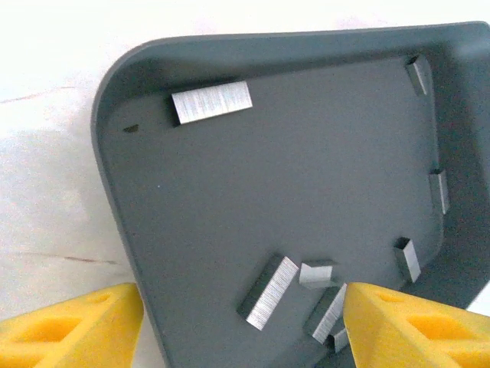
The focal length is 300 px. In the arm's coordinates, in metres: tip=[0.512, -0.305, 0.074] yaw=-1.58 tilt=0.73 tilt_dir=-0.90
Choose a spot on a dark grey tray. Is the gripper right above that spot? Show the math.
Dark grey tray: pixel (310, 174)
Where the gripper would land: (184, 266)
Offset right in the picture ≈ 0.074 m
Offset up in the picture ≈ 0.040 m
Picture right, in the arm's axes = (cos(yaw), sin(yaw)) = (cos(-1.58), sin(-1.58)) = (-0.009, -1.000)
Picture up, in the arm's axes = (-sin(yaw), cos(yaw)) = (1.000, -0.009)
Move = offset right × picture right + offset up × picture up = 0.074 × (-0.009, -1.000) + 0.040 × (1.000, -0.009) = (0.039, -0.074) m
Target = tip + move = (0.512, -0.305) + (0.039, -0.074) = (0.551, -0.379) m
Length of the move = √(0.039² + (-0.074)²) = 0.084 m
Lined up (within 0.02 m)? 0.084 ≥ 0.02, so no
